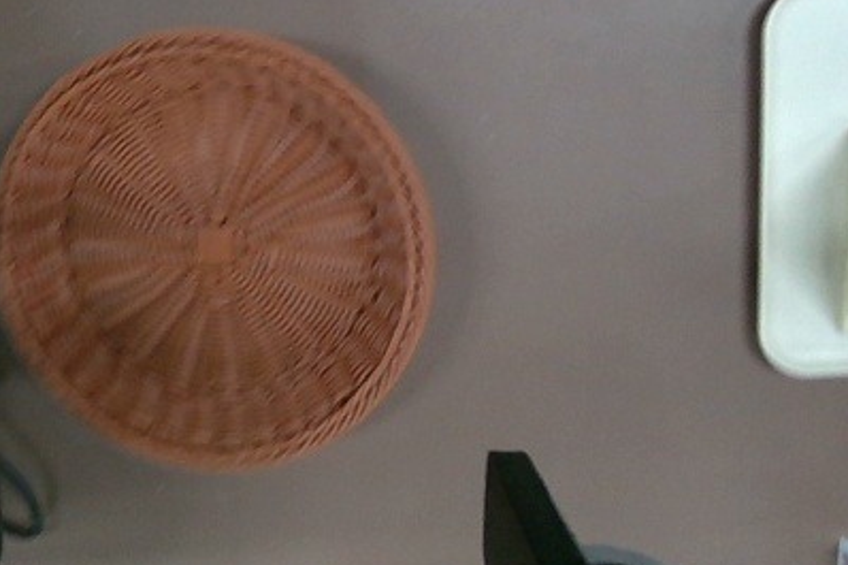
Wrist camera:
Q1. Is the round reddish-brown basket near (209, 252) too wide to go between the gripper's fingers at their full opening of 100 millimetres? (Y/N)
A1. Y.

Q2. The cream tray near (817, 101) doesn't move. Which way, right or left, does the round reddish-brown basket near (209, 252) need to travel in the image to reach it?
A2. right

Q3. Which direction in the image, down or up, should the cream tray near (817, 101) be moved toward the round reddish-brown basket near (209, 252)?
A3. down

